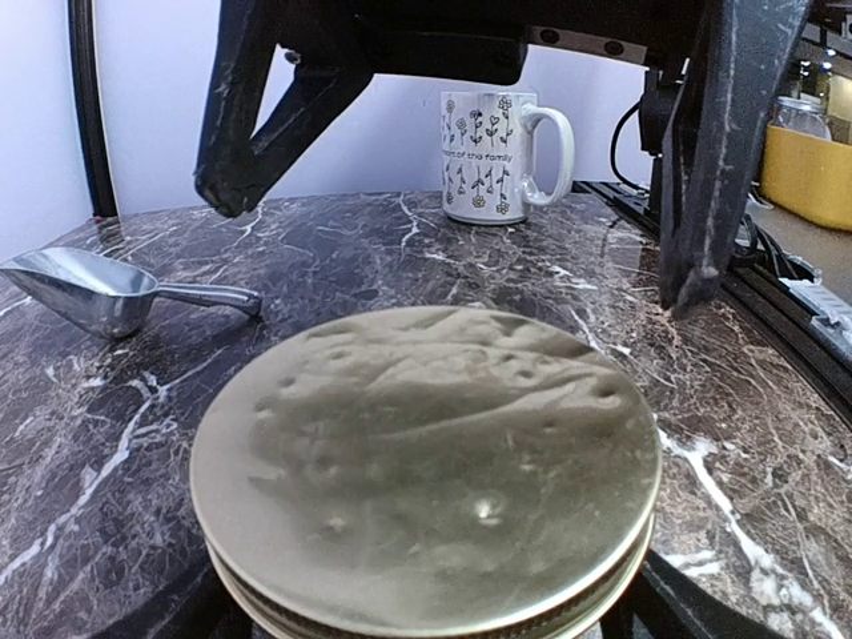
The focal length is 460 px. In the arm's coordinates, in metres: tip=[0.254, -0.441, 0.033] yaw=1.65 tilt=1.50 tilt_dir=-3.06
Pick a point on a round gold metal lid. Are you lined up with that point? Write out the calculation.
Round gold metal lid: pixel (427, 471)
Spot straight below the gripper: (425, 564)
Offset right in the image ≈ 0.001 m
Offset up in the image ≈ -0.009 m, ignoring height (the point only appears above the landing spot because of the viewpoint)
Image right, in the arm's axes = (cos(yaw), sin(yaw)) = (cos(1.65), sin(1.65)) = (-0.079, 0.997)
Image up, in the arm's axes = (-sin(yaw), cos(yaw)) = (-0.997, -0.079)
Move = offset right * image right + offset up * image up = 0.001 * (-0.079, 0.997) + (-0.009) * (-0.997, -0.079) = (0.009, 0.002) m
Goal = tip + move = (0.254, -0.441) + (0.009, 0.002) = (0.263, -0.439) m
Length of the move = sqrt(0.009^2 + 0.002^2) = 0.009 m
Lined up (within 0.02 m)? 0.009 < 0.02, so yes
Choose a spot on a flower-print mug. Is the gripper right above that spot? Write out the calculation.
Flower-print mug: pixel (486, 127)
Spot straight below the gripper: (425, 564)
Offset right in the image ≈ 0.058 m
Offset up in the image ≈ 0.333 m
Image right, in the arm's axes = (cos(yaw), sin(yaw)) = (cos(1.65), sin(1.65)) = (-0.079, 0.997)
Image up, in the arm's axes = (-sin(yaw), cos(yaw)) = (-0.997, -0.079)
Move = offset right * image right + offset up * image up = 0.058 * (-0.079, 0.997) + 0.333 * (-0.997, -0.079) = (-0.337, 0.032) m
Goal = tip + move = (0.254, -0.441) + (-0.337, 0.032) = (-0.083, -0.409) m
Length of the move = sqrt((-0.337)^2 + 0.032^2) = 0.339 m
Lined up (within 0.02 m)? 0.339 >= 0.02, so no
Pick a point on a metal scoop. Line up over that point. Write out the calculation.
Metal scoop: pixel (104, 296)
Spot straight below the gripper: (425, 564)
Offset right in the image ≈ -0.171 m
Offset up in the image ≈ 0.133 m
Image right, in the arm's axes = (cos(yaw), sin(yaw)) = (cos(1.65), sin(1.65)) = (-0.079, 0.997)
Image up, in the arm's axes = (-sin(yaw), cos(yaw)) = (-0.997, -0.079)
Move = offset right * image right + offset up * image up = -0.171 * (-0.079, 0.997) + 0.133 * (-0.997, -0.079) = (-0.119, -0.181) m
Goal = tip + move = (0.254, -0.441) + (-0.119, -0.181) = (0.135, -0.622) m
Length of the move = sqrt((-0.119)^2 + (-0.181)^2) = 0.217 m
Lined up before moving (within 0.02 m)? 0.217 >= 0.02, so no
